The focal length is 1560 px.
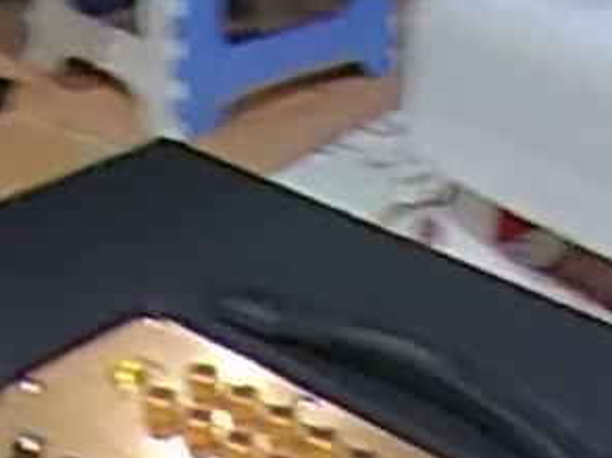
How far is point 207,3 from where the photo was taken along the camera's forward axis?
5.554 feet

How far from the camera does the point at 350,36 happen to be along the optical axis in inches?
69.07

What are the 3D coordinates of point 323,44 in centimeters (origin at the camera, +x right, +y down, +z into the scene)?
(2.1, -20.7, 176.6)

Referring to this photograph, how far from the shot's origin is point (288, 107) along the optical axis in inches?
70.13

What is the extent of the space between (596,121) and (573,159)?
3.6cm

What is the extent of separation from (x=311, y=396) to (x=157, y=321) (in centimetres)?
9.6

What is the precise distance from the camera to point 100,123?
1.781 meters

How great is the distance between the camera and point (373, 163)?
1.567 m

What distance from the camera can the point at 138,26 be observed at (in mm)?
1721

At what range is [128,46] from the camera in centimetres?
172.4

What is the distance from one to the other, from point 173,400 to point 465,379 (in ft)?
0.394

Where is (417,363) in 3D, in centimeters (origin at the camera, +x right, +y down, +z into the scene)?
(4.7, 5.6, 65.0)

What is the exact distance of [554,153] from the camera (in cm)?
114.0

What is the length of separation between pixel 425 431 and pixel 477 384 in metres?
0.032

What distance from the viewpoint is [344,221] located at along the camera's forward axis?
0.799 m

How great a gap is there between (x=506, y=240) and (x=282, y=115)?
55.7 cm

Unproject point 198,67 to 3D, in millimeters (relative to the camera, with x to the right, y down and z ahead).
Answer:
(-117, -176, 1735)
